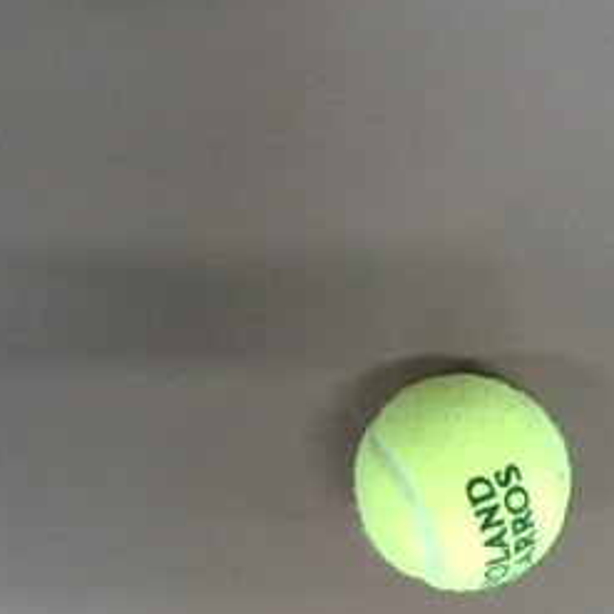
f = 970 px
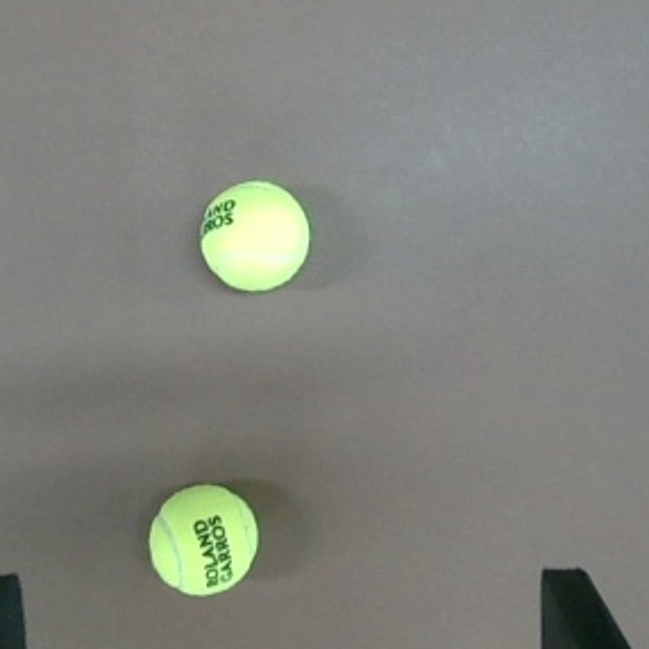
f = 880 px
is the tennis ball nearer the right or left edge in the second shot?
left
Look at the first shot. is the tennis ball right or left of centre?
right
